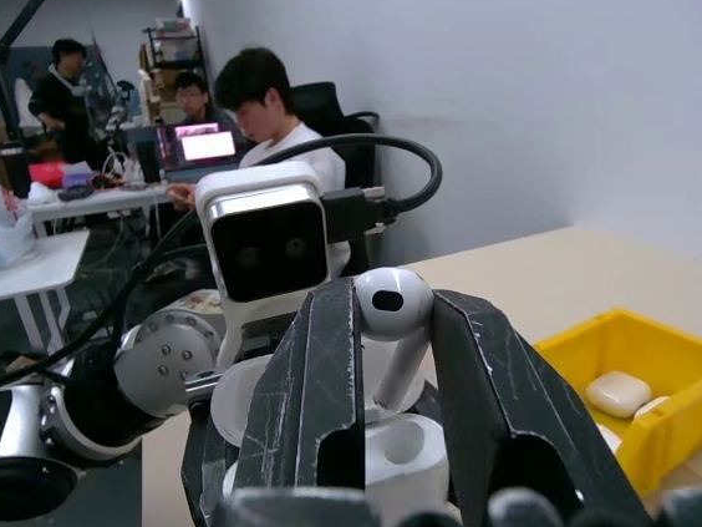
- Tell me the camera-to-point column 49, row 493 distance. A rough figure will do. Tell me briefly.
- About 11 inches from the camera.
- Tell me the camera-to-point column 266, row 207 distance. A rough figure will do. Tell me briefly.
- About 6 inches from the camera.
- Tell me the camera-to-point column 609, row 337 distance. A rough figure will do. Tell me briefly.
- About 17 inches from the camera.
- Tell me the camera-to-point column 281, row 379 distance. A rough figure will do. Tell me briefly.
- About 3 inches from the camera.
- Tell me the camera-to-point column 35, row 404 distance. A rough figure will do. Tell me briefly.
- About 12 inches from the camera.
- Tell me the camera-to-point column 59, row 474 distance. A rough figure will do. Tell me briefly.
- About 11 inches from the camera.
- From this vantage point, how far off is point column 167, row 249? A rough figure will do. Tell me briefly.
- Maybe 10 inches.
